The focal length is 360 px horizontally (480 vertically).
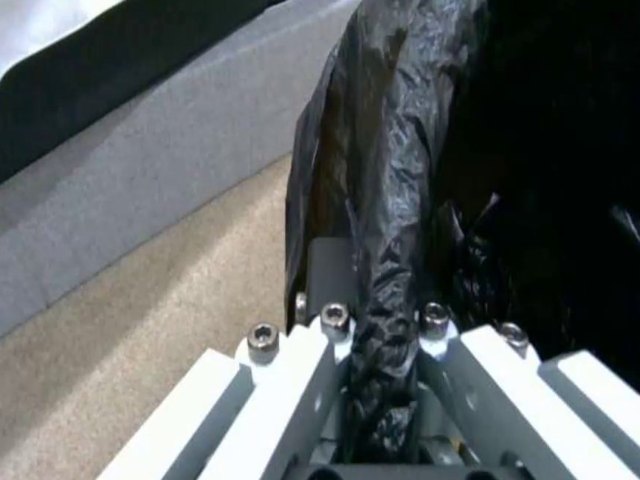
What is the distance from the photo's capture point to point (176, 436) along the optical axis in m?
0.06

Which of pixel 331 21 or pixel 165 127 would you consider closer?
pixel 165 127

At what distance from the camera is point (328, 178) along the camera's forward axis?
12.4cm

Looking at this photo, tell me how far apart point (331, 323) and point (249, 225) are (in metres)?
0.48

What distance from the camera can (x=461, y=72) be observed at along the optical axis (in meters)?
0.10

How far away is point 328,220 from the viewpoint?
122mm

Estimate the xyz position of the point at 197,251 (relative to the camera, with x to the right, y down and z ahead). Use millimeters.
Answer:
(-179, 12, 530)

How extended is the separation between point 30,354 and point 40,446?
0.311 ft

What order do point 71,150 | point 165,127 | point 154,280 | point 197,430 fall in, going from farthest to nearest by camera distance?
point 154,280 → point 165,127 → point 71,150 → point 197,430

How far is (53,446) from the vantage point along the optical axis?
40.2 centimetres

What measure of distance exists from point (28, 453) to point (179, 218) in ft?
0.89

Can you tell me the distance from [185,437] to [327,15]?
1.810 feet

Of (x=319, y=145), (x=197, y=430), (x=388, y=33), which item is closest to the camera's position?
(x=197, y=430)

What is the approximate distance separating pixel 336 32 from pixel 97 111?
0.35m

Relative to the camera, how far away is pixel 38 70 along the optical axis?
0.957 ft

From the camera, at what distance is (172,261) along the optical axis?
520mm

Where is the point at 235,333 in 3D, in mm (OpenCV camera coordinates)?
(-110, 91, 472)

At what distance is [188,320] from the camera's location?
1.570 feet

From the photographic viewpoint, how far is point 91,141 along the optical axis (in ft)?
1.31

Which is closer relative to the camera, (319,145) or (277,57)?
(319,145)

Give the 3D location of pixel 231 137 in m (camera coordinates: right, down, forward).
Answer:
(-0.130, -0.114, 0.531)

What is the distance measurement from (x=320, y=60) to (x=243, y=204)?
21.2 cm

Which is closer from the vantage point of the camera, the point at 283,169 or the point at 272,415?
the point at 272,415
